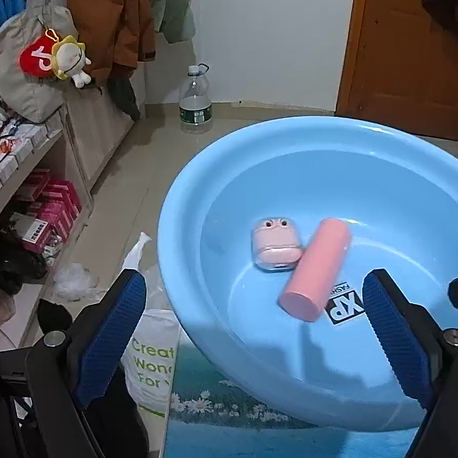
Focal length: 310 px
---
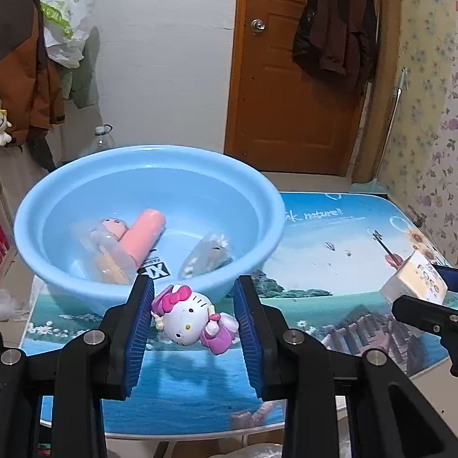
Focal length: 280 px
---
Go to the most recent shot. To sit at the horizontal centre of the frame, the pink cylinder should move right.
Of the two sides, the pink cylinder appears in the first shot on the right.
